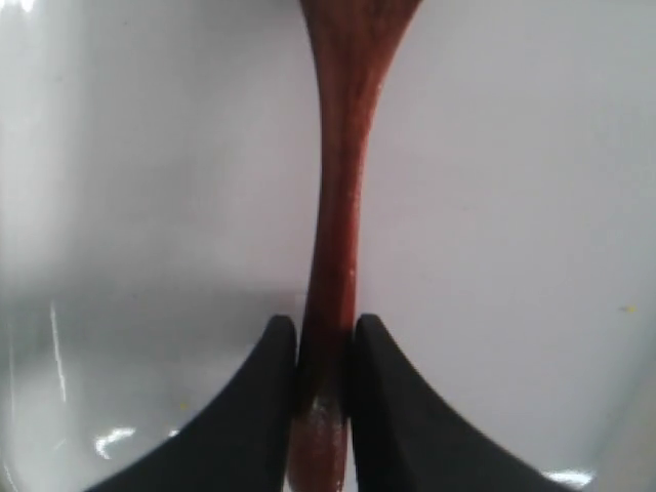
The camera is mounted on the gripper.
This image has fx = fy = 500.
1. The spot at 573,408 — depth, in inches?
Somewhere near 5.9 in.
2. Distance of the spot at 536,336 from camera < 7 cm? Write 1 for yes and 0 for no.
0
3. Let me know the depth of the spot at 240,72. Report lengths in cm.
Estimated at 10.7 cm.
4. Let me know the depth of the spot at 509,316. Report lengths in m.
It's roughly 0.135 m from the lens.
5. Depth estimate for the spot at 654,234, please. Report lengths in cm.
About 12.9 cm from the camera.
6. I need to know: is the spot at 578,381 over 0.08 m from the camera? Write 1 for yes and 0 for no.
1
